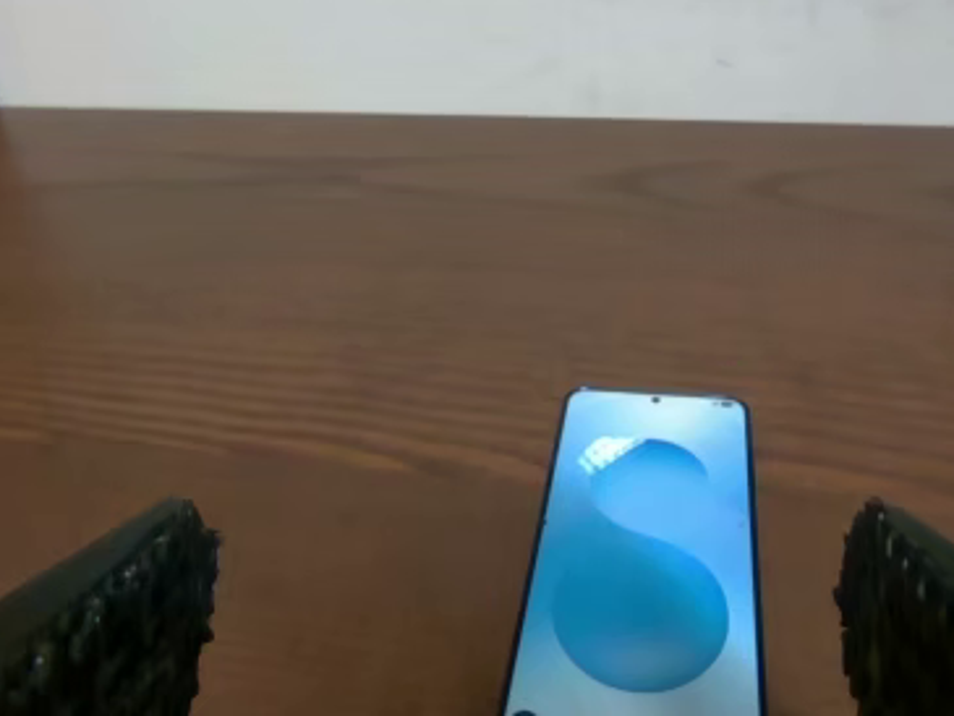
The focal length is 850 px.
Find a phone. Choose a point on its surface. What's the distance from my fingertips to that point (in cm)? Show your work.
Where the fingertips would meet: pixel (525, 547), depth ≈ 9.5 cm
Phone: pixel (636, 646), depth ≈ 25.5 cm
Ahead = object depth - fingertip depth = 25.5 - 9.5 = 16.0 cm
Right of the fingertips ≈ 3.2 cm
Down from the fingertips ≈ 8.7 cm
Straight-line distance = sqrt(ahead^2 + right^2 + down^2) = sqrt(16.0^2 + 3.2^2 + 8.7^2) = 18.5 cm
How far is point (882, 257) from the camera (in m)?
0.45
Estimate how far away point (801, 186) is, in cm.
51.7
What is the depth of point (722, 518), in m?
0.29
